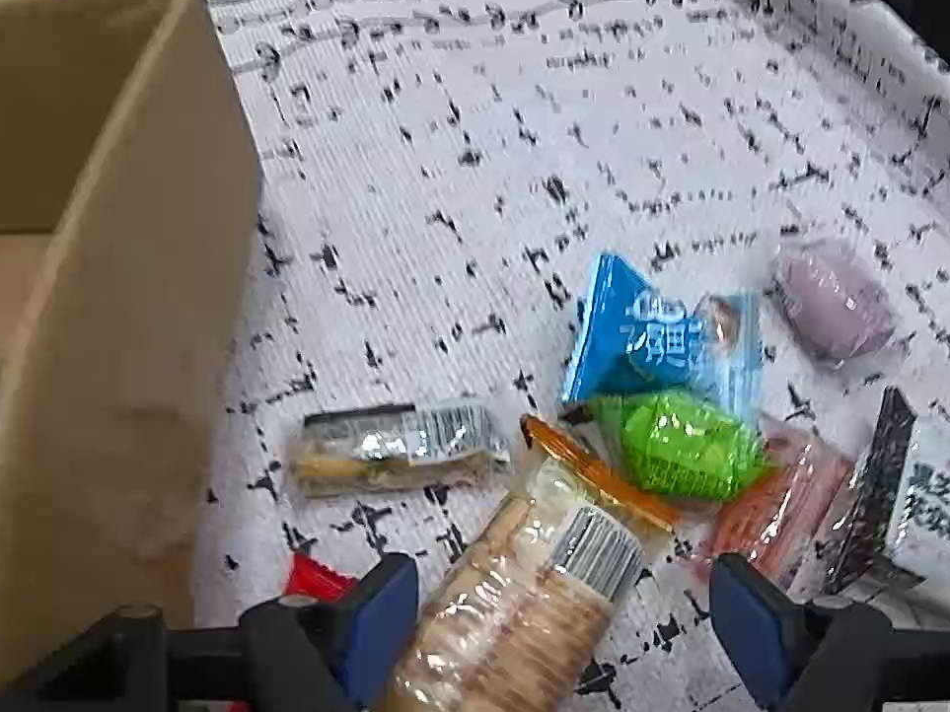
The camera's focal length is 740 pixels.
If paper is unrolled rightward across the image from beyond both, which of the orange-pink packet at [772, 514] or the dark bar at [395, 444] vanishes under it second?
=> The orange-pink packet.
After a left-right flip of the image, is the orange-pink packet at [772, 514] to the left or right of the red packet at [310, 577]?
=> Left.
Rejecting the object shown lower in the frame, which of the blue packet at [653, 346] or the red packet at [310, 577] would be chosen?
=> The blue packet.
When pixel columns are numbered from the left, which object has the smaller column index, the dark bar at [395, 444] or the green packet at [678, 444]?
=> The dark bar.
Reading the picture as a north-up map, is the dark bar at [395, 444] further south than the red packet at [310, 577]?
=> No.
